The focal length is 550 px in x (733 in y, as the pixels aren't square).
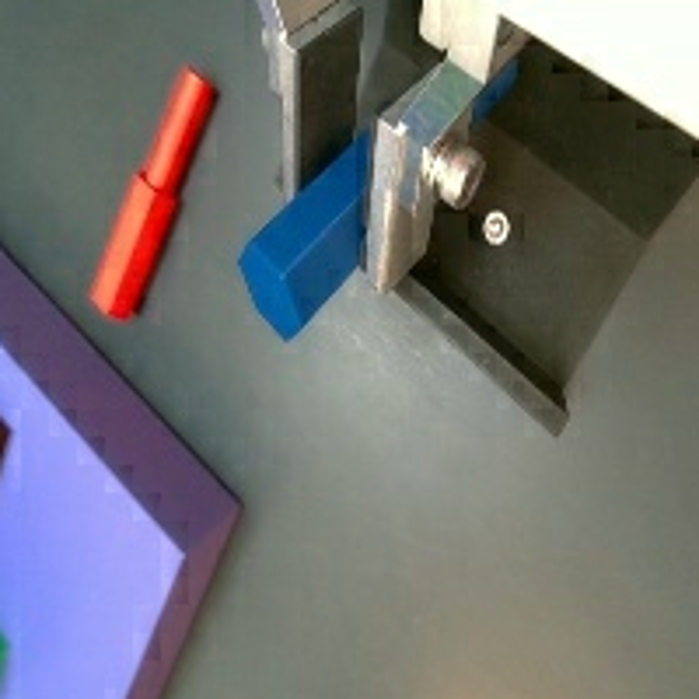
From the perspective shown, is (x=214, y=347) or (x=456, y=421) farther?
(x=214, y=347)

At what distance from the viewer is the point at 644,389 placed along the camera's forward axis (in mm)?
217

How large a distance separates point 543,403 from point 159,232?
0.188 meters

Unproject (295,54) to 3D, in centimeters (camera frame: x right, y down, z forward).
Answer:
(-1.3, -5.2, 12.7)

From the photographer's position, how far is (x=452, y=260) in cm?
22.8

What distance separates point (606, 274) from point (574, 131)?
0.043m

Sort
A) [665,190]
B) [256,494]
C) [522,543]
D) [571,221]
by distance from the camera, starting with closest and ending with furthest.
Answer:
[665,190] → [571,221] → [522,543] → [256,494]

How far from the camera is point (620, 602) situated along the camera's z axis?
22.6 centimetres

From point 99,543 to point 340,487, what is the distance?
0.110m

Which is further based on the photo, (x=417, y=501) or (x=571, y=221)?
(x=417, y=501)

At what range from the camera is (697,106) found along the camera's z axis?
2.52 inches

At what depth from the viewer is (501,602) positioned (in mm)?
241

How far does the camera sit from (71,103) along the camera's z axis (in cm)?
28.9

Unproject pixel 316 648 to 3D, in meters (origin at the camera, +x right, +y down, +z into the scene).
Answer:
(-0.016, 0.110, 0.270)

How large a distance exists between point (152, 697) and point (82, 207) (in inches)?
7.91

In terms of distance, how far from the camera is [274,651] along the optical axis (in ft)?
0.911

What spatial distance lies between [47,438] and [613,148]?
0.821 feet

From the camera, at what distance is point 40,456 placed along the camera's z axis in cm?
24.5

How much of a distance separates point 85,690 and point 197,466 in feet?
0.298

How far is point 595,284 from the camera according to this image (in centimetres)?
21.3

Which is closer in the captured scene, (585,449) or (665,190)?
(665,190)

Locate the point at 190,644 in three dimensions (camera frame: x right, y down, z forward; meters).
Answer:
(-0.086, 0.120, 0.294)

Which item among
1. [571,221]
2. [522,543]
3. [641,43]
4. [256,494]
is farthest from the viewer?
[256,494]
